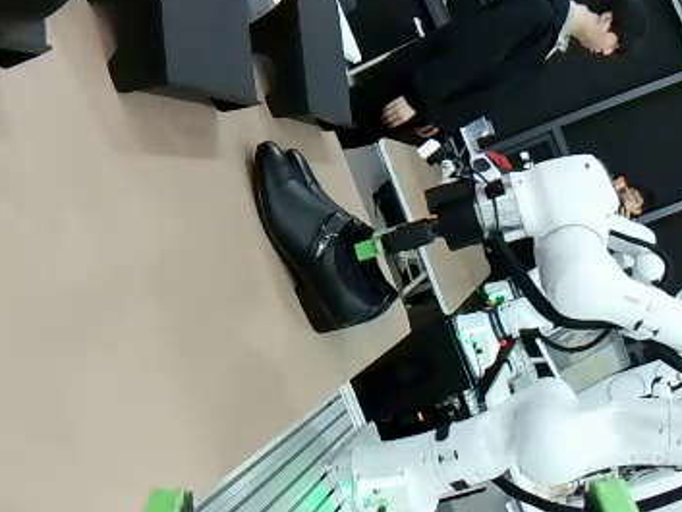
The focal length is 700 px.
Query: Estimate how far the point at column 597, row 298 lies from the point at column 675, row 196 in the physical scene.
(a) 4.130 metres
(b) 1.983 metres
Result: (a) 4.130 metres
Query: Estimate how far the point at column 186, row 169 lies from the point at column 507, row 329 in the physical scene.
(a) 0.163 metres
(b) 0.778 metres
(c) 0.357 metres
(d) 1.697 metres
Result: (d) 1.697 metres
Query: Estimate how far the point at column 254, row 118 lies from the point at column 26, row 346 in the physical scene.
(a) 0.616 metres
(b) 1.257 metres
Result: (a) 0.616 metres
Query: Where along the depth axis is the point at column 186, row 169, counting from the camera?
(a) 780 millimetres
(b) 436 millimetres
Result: (a) 780 millimetres
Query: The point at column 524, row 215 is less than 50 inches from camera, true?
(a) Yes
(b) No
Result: (a) Yes
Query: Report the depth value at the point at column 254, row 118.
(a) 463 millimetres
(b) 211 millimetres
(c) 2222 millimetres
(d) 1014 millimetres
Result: (d) 1014 millimetres
